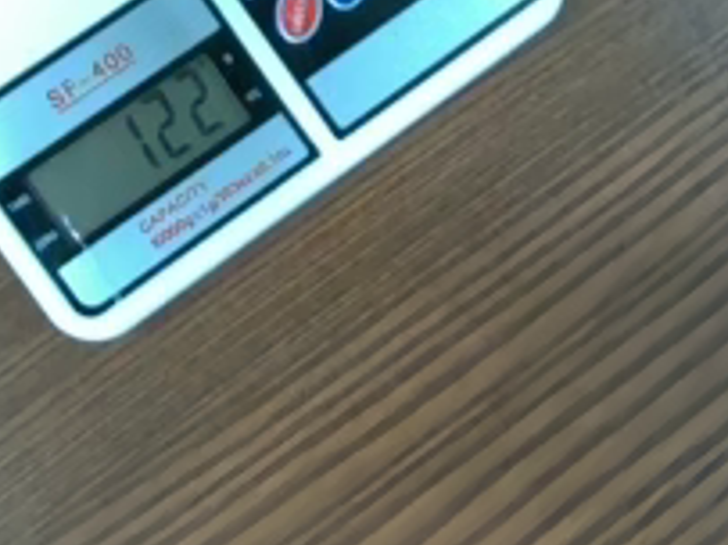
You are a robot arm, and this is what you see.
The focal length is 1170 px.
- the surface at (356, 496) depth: 28.8 cm
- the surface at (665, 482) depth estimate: 30.1 cm
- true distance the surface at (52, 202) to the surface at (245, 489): 8.3 cm
